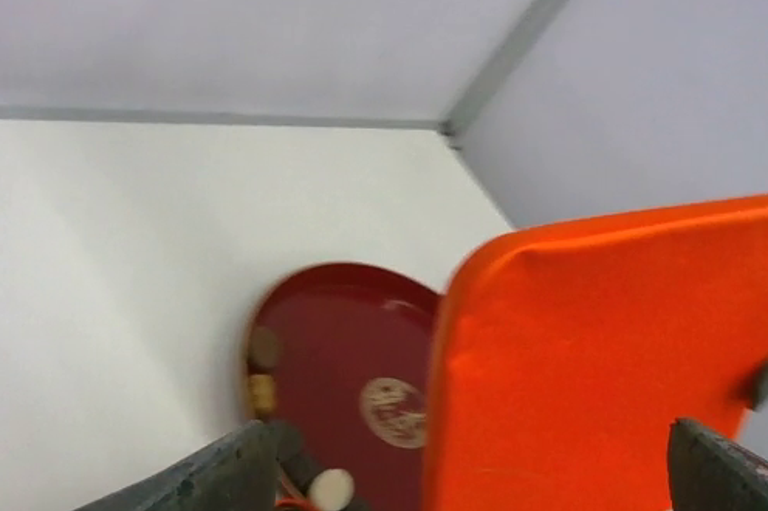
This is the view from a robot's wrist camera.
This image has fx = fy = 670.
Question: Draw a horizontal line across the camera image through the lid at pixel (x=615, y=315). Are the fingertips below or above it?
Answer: below

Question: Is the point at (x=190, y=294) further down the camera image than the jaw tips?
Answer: no

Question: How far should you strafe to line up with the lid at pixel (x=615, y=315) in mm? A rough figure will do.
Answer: right 55 mm

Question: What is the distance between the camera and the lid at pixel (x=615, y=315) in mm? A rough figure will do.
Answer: 258 mm

